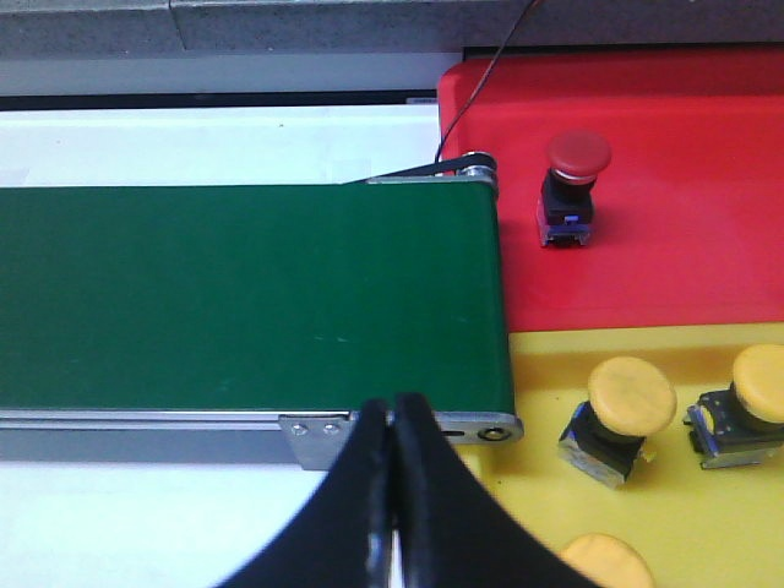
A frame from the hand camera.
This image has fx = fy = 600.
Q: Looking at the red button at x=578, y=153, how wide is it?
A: 0.036 m, roughly.
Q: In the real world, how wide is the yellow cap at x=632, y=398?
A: Roughly 0.036 m.
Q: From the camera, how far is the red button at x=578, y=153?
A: Close to 0.358 m.
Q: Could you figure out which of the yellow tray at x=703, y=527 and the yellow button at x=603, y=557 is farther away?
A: That's the yellow tray.
